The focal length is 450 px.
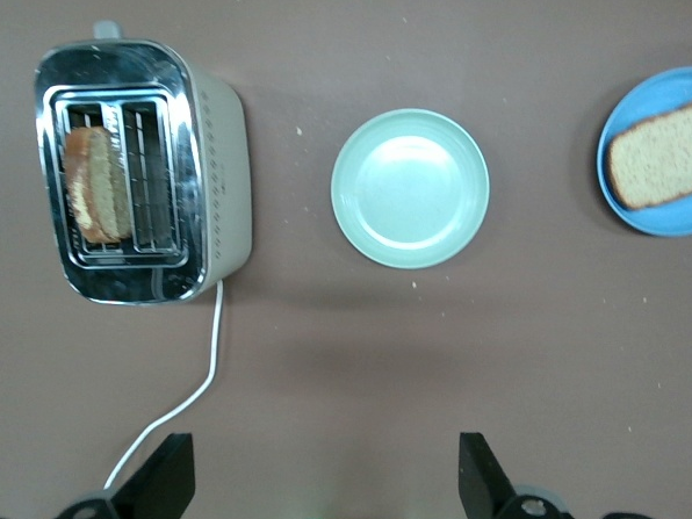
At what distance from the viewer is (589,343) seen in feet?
2.004

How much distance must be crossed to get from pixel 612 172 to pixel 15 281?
0.826 m

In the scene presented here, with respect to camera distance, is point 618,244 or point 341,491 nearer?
point 618,244

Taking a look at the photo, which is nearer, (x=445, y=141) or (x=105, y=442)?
(x=445, y=141)

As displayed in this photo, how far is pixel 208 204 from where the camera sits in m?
0.442

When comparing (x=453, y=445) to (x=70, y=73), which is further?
(x=453, y=445)

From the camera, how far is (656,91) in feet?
1.779

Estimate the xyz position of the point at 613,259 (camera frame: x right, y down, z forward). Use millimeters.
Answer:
(358, 0, 589)

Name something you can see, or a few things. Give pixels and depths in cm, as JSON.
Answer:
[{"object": "toaster slice", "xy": [92, 186], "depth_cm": 39.5}, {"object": "blue plate", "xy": [667, 221], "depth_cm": 56.2}]

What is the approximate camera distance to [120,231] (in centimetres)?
43.1

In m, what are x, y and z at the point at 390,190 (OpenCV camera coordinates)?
(0.058, -0.089, 0.587)

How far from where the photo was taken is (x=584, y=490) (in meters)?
0.650

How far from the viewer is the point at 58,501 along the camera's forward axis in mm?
713

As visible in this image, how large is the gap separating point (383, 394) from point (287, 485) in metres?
0.215

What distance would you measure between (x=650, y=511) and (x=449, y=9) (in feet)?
2.513

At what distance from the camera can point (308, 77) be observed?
0.578 metres

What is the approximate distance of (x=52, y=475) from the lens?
70.6 cm

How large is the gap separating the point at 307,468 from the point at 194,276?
388 mm
